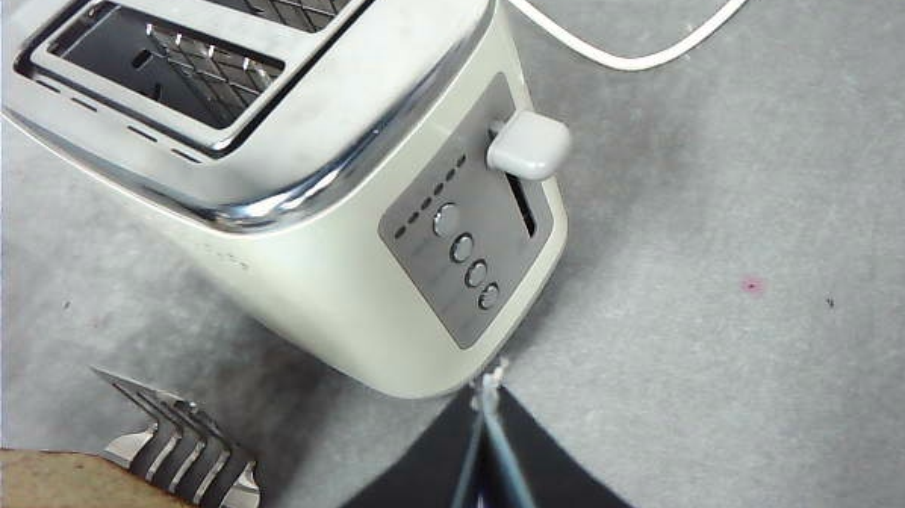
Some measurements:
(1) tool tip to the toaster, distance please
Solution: About 0.151 m.
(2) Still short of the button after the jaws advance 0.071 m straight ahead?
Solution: yes
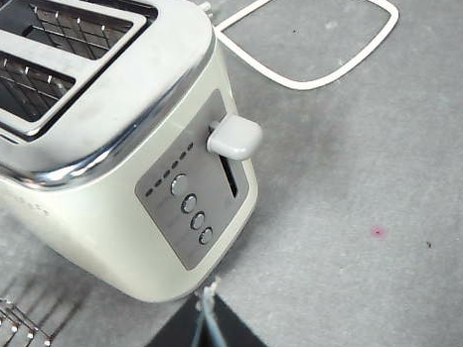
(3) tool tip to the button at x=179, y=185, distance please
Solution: About 0.146 m.
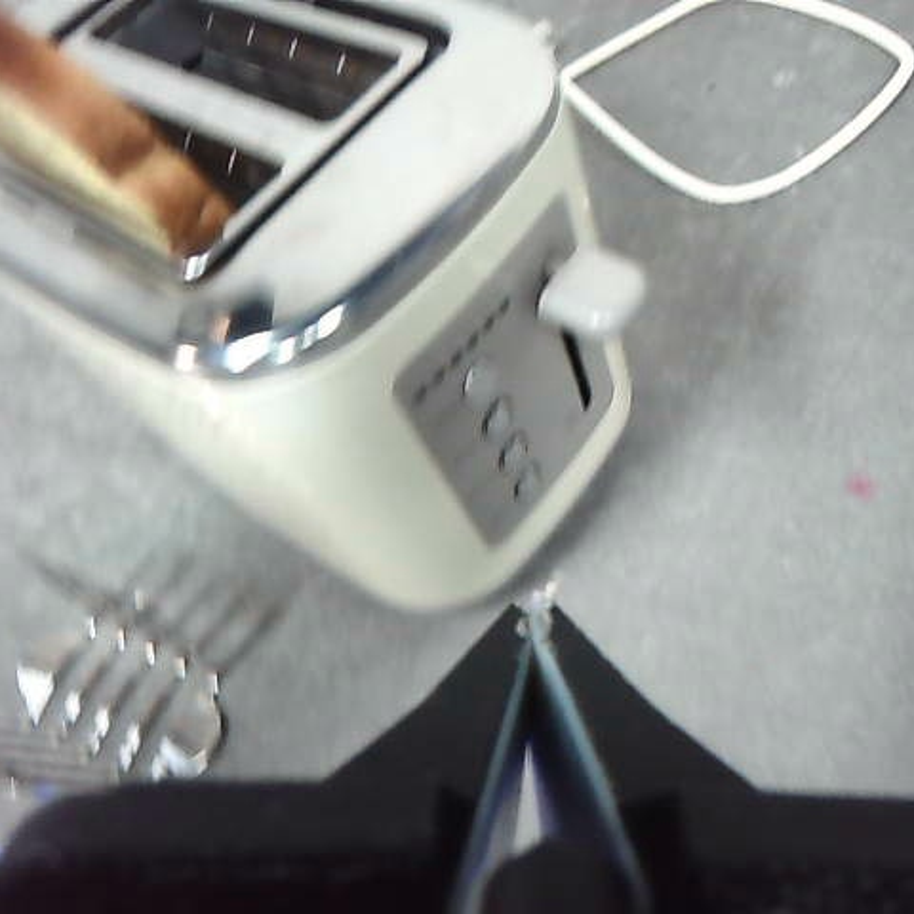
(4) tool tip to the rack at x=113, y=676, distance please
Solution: About 0.323 m.
